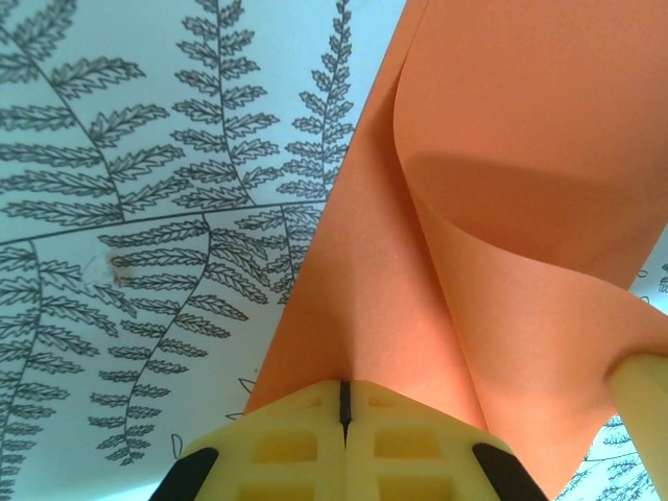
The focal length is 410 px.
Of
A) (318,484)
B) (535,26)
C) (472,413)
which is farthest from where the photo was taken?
(472,413)

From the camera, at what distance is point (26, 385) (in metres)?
0.068

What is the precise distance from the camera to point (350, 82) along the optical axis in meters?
0.068

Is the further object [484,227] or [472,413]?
[472,413]

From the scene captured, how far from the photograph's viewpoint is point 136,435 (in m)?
0.079

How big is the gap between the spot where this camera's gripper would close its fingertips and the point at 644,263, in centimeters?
9.4

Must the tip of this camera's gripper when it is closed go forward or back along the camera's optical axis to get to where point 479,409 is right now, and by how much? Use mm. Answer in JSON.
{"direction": "forward", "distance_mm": 18}

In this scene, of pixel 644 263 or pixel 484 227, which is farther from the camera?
pixel 644 263

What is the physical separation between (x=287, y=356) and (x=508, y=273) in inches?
1.88

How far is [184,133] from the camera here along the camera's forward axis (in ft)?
0.204

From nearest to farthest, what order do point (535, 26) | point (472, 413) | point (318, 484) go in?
1. point (318, 484)
2. point (535, 26)
3. point (472, 413)

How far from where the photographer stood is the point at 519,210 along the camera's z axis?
0.091 meters

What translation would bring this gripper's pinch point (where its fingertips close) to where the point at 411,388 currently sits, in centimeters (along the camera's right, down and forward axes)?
(1.7, 0.0, 0.7)

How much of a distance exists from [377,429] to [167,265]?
0.045 meters

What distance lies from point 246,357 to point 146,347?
1.9cm

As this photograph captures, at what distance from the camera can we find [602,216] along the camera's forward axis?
0.331 ft

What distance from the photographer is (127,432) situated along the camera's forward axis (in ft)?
0.257

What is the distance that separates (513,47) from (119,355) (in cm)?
9.2

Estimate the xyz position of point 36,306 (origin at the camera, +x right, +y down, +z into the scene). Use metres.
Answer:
(-0.048, 0.009, 0.064)

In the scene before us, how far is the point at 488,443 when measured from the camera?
0.209ft

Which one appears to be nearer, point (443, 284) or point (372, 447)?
point (372, 447)

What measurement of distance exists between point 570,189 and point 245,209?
2.92 inches

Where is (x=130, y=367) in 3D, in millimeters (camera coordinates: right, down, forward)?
(-38, 21, 74)

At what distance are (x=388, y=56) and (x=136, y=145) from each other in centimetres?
4.3

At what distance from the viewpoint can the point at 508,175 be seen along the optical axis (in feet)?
0.284

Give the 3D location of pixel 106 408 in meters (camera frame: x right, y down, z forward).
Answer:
(-0.043, 0.029, 0.075)

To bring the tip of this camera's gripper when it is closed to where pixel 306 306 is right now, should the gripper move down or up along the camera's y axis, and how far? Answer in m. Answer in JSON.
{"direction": "up", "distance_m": 0.023}
